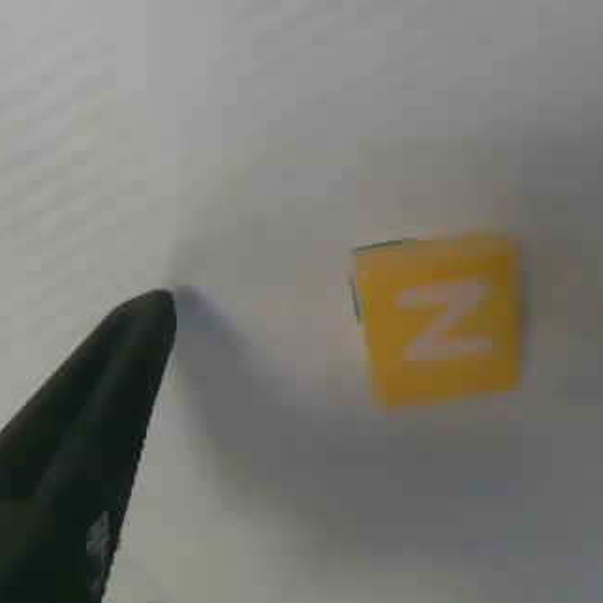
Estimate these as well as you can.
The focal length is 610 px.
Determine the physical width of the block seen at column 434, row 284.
0.029 metres
